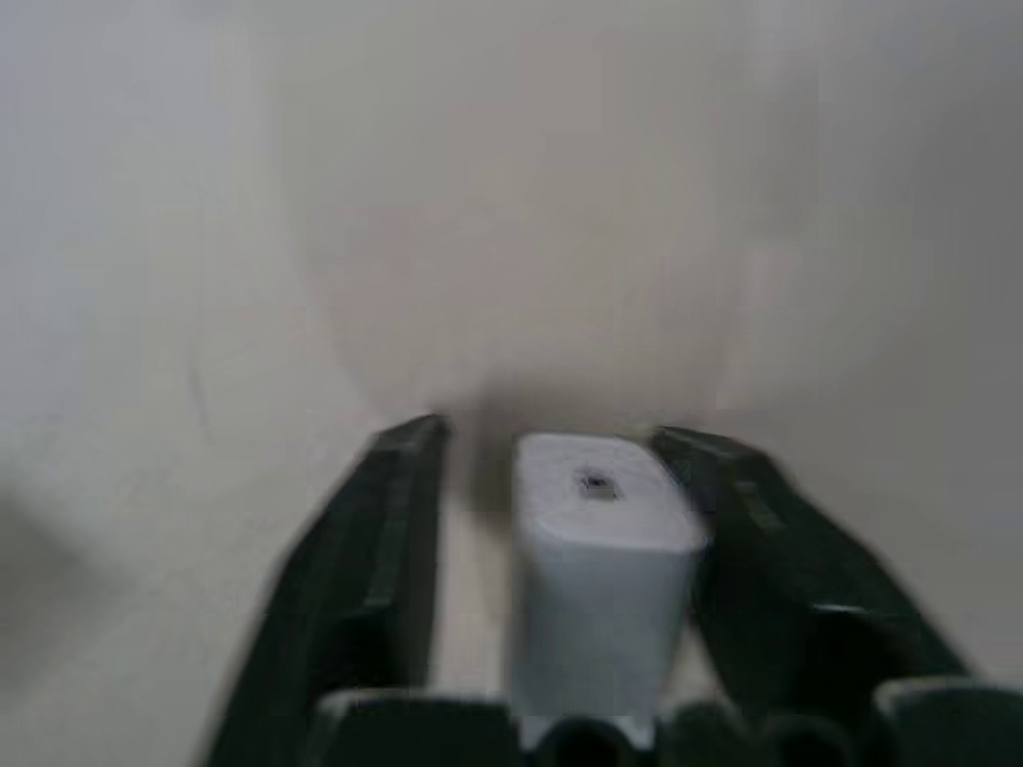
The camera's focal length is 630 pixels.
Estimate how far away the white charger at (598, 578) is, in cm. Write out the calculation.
Actual span: about 2.2 cm
Opposite edges: (512, 575), (693, 582)
Apparent span = sqrt((693 - 512)^2 + (582 - 575)^2) = 181 px
Depth = focal length * actual span / apparent span = 630 * 2.2 / 181 = 7.7 cm
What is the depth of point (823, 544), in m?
0.068
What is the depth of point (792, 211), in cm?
9.8
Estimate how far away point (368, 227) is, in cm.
10.0
